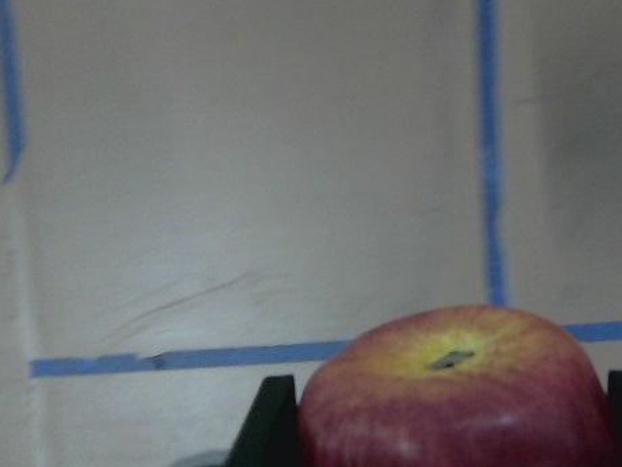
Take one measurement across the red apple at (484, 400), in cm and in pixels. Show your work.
Actual size ≈ 6.8 cm
Edge pixels: (302, 400), (606, 400)
Size in the image = 606 - 302 = 304 px
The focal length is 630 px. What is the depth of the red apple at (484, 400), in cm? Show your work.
Depth = focal length * actual size / size in the image = 630 * 6.8 / 304 = 14.1 cm
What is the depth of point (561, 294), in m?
0.321
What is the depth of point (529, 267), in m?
0.321
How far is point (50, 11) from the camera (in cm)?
31.8
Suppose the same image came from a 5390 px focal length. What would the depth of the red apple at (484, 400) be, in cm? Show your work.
Depth = focal length * actual size / size in the image = 5390 * 6.8 / 304 = 120.6 cm
